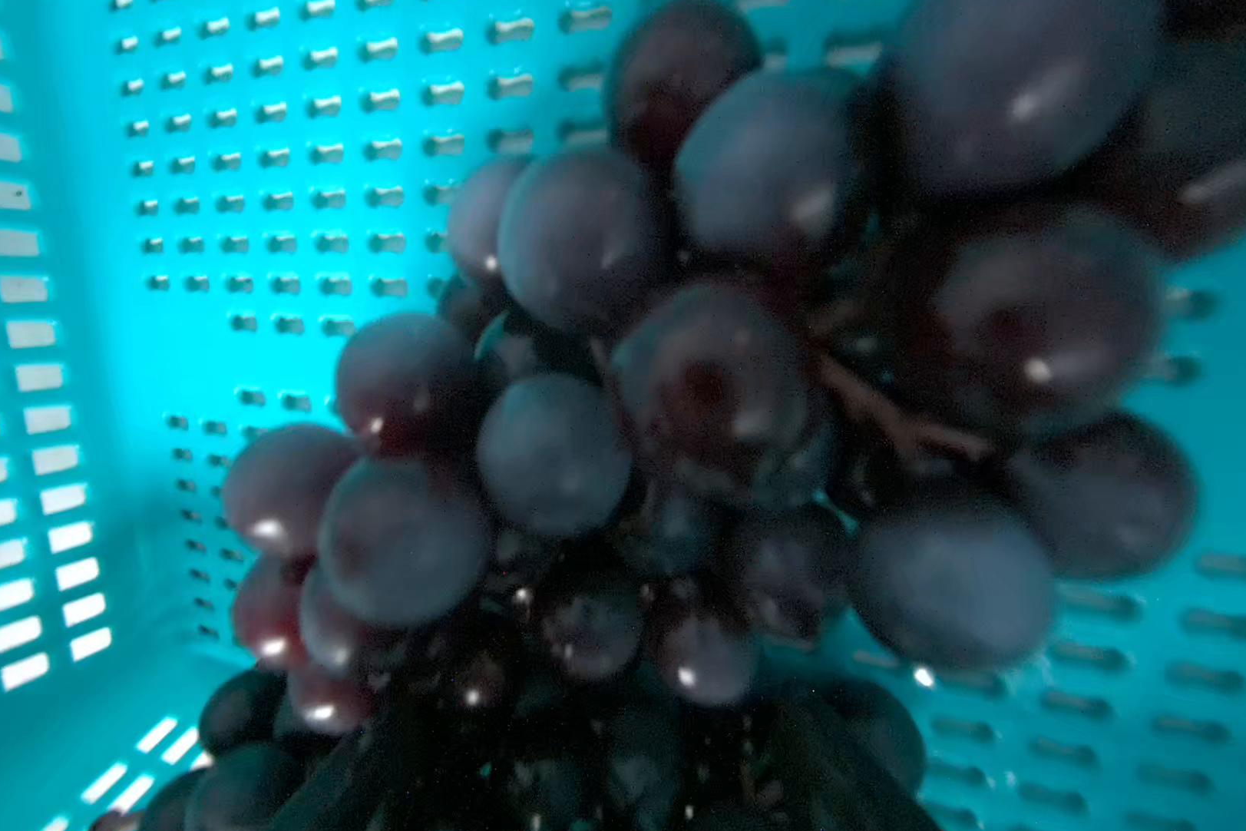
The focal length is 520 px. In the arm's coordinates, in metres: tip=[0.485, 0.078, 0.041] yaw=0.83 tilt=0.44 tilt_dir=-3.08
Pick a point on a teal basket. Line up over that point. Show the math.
Teal basket: pixel (163, 135)
Going straight down, the gripper lands at: (581, 701)
Offset right in the image ≈ -0.113 m
Offset up in the image ≈ 0.106 m
Image right, in the arm's axes = (cos(yaw), sin(yaw)) = (cos(0.83), sin(0.83)) = (0.675, 0.738)
Image up, in the arm's axes = (-sin(yaw), cos(yaw)) = (-0.738, 0.675)
Move = offset right × image right + offset up × image up = -0.113 × (0.675, 0.738) + 0.106 × (-0.738, 0.675) = (-0.155, -0.012) m
Goal = tip + move = (0.485, 0.078) + (-0.155, -0.012) = (0.330, 0.066) m
Length of the move = √((-0.155)² + (-0.012)²) = 0.155 m
Lined up before the move (within 0.02 m)? 0.155 ≥ 0.02, so no
